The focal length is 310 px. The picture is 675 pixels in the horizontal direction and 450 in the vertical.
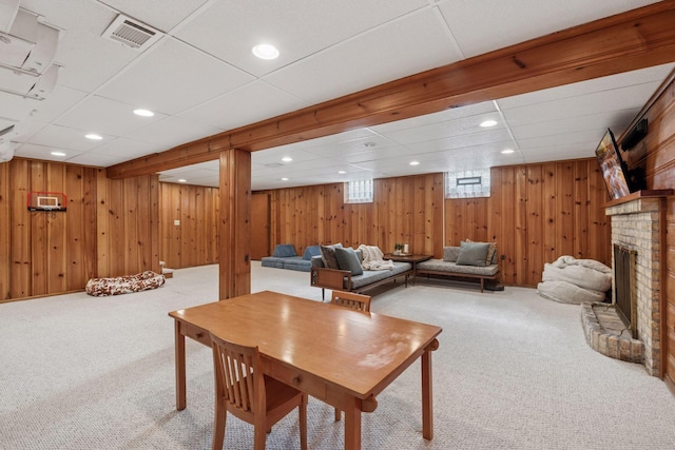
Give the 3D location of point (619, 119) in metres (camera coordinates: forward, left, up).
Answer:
(3.15, -2.88, 1.08)

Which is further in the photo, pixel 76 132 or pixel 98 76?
pixel 76 132

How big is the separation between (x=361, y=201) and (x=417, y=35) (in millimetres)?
6343

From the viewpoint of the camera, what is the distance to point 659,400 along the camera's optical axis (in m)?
2.19

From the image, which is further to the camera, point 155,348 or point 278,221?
point 278,221

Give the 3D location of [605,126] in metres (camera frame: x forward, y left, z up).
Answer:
(3.44, -2.99, 1.09)

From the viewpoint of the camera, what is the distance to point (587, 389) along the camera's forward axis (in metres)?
2.34

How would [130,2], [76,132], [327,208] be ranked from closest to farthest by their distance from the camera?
1. [130,2]
2. [76,132]
3. [327,208]

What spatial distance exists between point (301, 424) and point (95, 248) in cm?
590

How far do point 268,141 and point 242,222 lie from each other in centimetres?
97

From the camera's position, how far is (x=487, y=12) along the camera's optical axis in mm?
1501

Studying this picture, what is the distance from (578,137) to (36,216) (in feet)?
26.8

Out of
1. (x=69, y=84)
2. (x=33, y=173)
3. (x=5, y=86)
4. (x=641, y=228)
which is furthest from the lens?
(x=33, y=173)

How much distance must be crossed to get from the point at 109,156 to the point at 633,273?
693 centimetres

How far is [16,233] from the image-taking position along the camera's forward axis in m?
4.91

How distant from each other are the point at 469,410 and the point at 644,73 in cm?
265

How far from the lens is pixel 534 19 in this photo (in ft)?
5.08

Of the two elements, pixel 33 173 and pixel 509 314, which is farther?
pixel 33 173

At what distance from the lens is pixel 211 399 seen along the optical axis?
2.23m

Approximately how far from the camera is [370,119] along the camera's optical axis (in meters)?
2.46

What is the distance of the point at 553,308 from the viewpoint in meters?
4.42

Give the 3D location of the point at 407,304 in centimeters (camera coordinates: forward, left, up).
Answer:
(475, -108, -122)

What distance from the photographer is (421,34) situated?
5.48 feet
